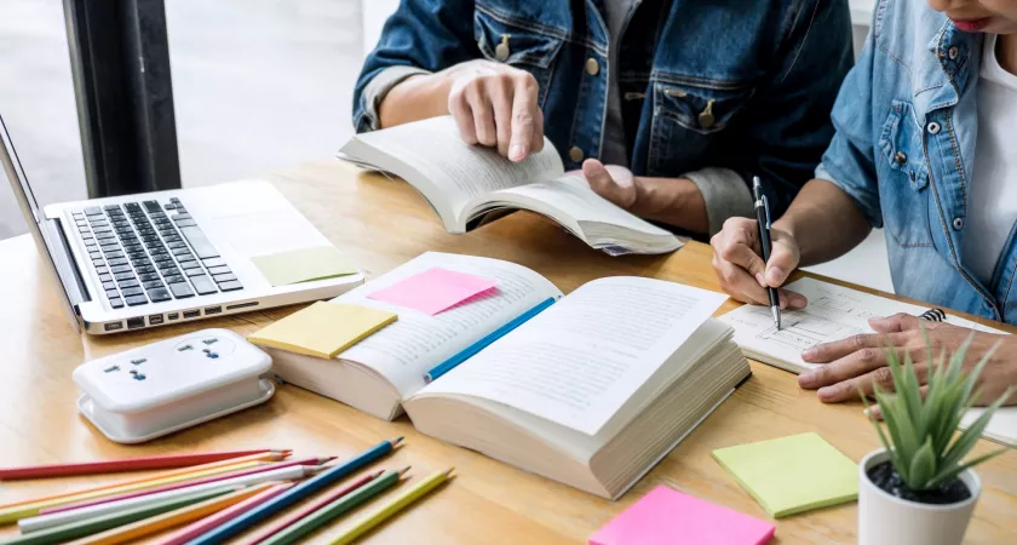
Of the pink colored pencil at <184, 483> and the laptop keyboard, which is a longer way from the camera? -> The laptop keyboard
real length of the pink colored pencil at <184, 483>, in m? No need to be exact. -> 0.17 meters
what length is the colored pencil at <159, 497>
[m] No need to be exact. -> 0.17 meters
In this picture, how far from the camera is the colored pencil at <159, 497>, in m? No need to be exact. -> 0.80 meters
